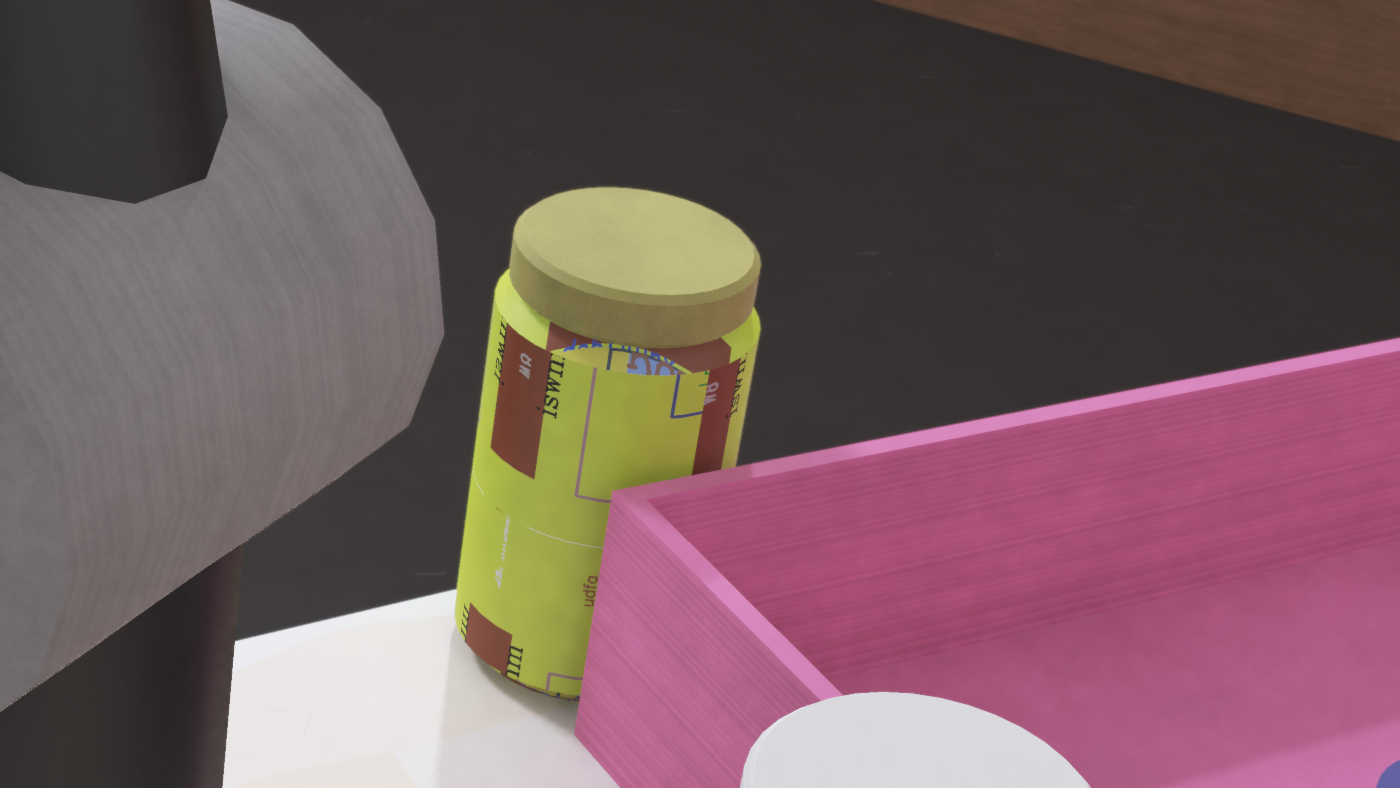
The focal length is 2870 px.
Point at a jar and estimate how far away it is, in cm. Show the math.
Pixel: (595, 407)
Edges: (577, 700), (643, 190)
Span in pixels = sqrt((643 - 577)^2 + (700 - 190)^2) = 514 px
Actual span: about 13.5 cm
Depth = focal length * actual span / span in pixels = 2870 * 13.5 / 514 = 75.4 cm
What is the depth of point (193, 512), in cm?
47.2
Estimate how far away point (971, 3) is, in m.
3.348
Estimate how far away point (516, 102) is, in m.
2.975
